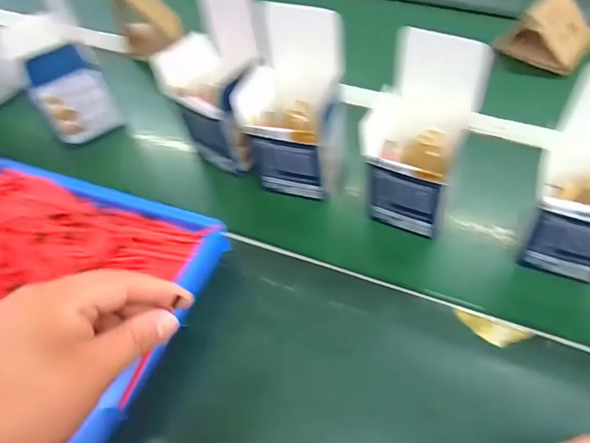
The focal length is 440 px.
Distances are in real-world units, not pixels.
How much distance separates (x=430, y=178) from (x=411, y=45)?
125 mm

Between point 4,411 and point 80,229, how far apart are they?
0.286m

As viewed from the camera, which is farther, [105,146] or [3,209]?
[105,146]

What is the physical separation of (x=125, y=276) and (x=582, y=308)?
418mm

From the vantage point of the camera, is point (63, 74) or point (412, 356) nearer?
point (412, 356)

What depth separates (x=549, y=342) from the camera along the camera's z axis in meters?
0.369

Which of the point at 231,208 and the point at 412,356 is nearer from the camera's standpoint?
the point at 412,356

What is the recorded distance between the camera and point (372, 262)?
0.518 meters

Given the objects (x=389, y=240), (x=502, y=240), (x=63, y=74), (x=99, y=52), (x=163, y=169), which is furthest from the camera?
(x=99, y=52)

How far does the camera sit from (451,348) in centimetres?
38.4

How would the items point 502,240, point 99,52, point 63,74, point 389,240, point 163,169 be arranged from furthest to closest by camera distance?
point 99,52 → point 163,169 → point 63,74 → point 389,240 → point 502,240

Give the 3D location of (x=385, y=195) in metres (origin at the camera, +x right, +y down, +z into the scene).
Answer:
(0.098, -0.027, 0.459)

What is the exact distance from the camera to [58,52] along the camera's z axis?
0.578 m

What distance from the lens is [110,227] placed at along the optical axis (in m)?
0.488

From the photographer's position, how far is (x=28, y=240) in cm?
48.2

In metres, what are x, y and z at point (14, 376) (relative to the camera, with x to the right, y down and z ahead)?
(-0.132, 0.075, 0.232)

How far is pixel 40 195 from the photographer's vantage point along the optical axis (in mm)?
517

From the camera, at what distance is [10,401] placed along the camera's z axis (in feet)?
0.748

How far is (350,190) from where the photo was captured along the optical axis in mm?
525

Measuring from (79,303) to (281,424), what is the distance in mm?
227

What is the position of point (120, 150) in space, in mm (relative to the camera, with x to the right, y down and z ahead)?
(-237, -98, 668)

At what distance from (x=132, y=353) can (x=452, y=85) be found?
342 mm

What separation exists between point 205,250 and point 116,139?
0.301 metres
